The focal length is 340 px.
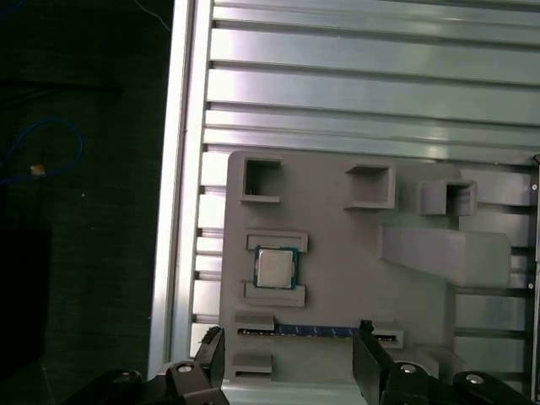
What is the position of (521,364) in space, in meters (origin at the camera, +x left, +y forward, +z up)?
(-0.241, 0.316, -0.150)

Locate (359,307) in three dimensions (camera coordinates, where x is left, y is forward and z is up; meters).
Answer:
(-0.083, 0.308, -0.093)

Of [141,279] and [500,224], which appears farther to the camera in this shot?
[141,279]

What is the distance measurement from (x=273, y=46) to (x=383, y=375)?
0.300 meters

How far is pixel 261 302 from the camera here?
0.296 metres

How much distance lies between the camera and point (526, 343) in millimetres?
316

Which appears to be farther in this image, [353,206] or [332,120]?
[332,120]

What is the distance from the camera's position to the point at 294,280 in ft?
0.971

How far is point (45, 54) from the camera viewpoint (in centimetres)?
118.4

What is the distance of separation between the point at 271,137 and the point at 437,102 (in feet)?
0.542

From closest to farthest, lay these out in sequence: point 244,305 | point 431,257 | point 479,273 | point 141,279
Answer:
point 479,273 < point 431,257 < point 244,305 < point 141,279

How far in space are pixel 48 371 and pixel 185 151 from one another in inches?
49.10

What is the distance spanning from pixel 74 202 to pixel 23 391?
0.679 metres

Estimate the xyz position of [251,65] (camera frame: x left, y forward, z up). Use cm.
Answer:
(1.7, 32.1, 13.7)

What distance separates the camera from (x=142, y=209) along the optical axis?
1.168m

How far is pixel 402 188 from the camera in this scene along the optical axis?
0.313 m

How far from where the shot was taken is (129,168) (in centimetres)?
117.2

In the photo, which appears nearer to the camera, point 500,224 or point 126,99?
point 500,224

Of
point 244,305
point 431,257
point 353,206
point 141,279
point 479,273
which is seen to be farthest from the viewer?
point 141,279

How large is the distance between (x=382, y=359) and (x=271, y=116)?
0.250 metres

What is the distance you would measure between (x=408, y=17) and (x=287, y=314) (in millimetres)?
309

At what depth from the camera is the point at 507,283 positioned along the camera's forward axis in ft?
0.557

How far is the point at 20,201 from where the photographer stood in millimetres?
1163
